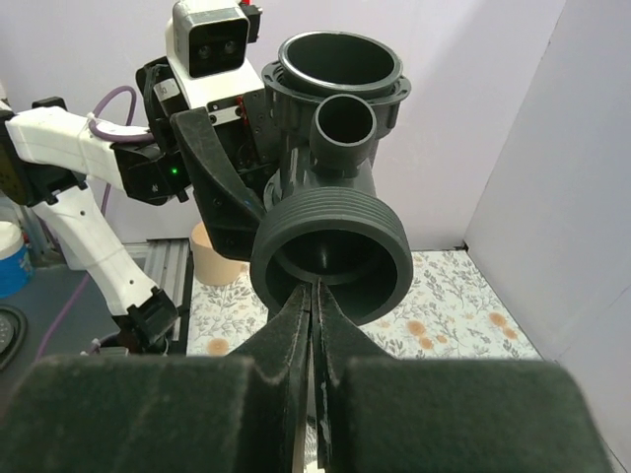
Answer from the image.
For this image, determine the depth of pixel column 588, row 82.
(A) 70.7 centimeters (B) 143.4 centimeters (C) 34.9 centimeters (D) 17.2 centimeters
A
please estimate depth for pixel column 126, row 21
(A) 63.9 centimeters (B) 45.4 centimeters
A
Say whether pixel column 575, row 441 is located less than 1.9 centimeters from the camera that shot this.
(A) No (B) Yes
A
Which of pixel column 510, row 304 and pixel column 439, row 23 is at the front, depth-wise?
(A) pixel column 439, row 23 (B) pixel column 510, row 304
A
